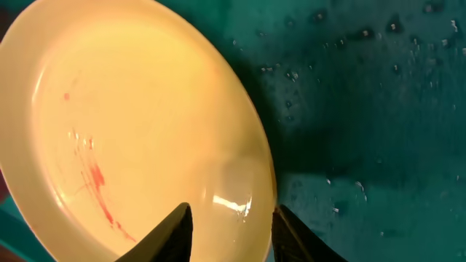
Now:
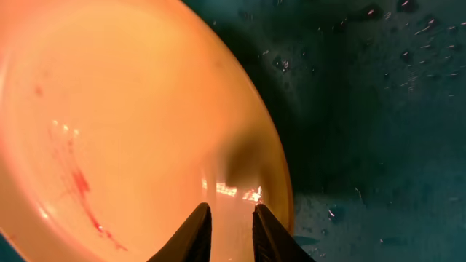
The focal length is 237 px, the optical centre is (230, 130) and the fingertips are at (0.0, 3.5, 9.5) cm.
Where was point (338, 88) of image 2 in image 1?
[340, 95]
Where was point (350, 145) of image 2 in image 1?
[352, 144]
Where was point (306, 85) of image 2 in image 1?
[313, 93]
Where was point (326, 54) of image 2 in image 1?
[329, 66]
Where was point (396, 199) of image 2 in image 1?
[395, 193]
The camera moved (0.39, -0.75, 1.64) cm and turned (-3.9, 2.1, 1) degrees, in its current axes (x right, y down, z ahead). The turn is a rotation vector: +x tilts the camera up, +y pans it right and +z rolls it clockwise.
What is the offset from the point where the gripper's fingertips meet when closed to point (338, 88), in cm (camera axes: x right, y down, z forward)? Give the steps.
In image 1: (340, 95)
Lens distortion: small
With the camera's turn undone = (340, 95) rotated by (3.9, -2.1, -1) degrees = (330, 77)
Shift in y = 77 - 88 = -11 px
Pixels from centre = 77 - 130 = -53 px
Depth = (focal length × move down - pixels from centre × move ahead) / shift = (237 × (-0.75) - (-53) × 1.64) / (-11) = (-177.75 - (-86.92)) / (-11) = -90.83 / (-11) = 8.3 cm
Right of the camera = (x - centre x) × depth / focal length = (338 - 230) × 8.3 / 237 = 3.8 cm
Down from the camera = (y - centre y) × depth / focal length = (88 - 130) × 8.3 / 237 = -1.5 cm
From the fingertips = (right, down, depth) - fingertips = (3.8, -1.5, 8.3) - (0.0, 3.5, 9.5) = (3.8, -5.0, -1.2) cm
If I closed now, would that point be between the fingertips? no
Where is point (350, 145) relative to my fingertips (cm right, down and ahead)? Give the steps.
In image 1: (352, 144)
Lens distortion: small
With the camera's turn undone = (352, 144) rotated by (3.9, -2.1, -1) degrees = (341, 126)
Shift in y = 126 - 145 = -19 px
Pixels from centre = 126 - 130 = -4 px
Depth = (focal length × move down - pixels from centre × move ahead) / shift = (237 × (-0.75) - (-4) × 1.64) / (-19) = (-177.75 - (-6.56)) / (-19) = -171.19 / (-19) = 9.0 cm
Right of the camera = (x - centre x) × depth / focal length = (350 - 230) × 9.0 / 237 = 4.6 cm
Down from the camera = (y - centre y) × depth / focal length = (145 - 130) × 9.0 / 237 = 0.6 cm
From the fingertips = (right, down, depth) - fingertips = (4.6, 0.6, 9.0) - (0.0, 3.5, 9.5) = (4.6, -2.9, -0.5) cm
If I closed now, would that point be between the fingertips? no
